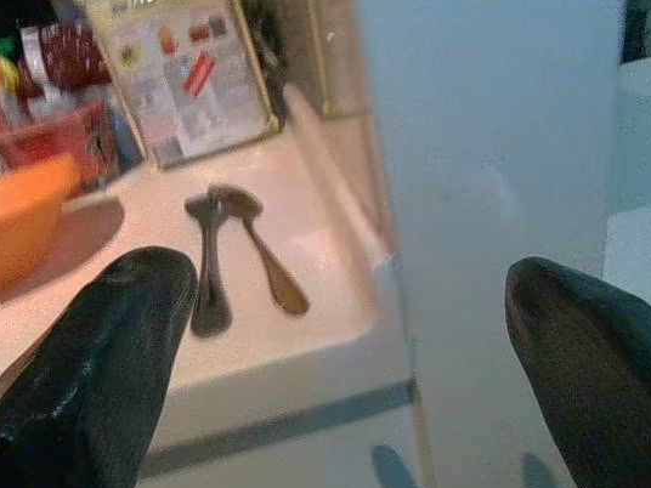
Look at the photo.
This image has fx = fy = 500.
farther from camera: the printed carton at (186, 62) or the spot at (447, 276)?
The printed carton at (186, 62).

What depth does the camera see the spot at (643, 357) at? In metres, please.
0.066 metres.

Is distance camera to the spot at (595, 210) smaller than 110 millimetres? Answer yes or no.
No.

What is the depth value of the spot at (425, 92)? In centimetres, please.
17.9 centimetres.

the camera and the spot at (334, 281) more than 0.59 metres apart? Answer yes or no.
No.

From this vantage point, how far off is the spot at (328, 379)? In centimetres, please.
22.3 centimetres.

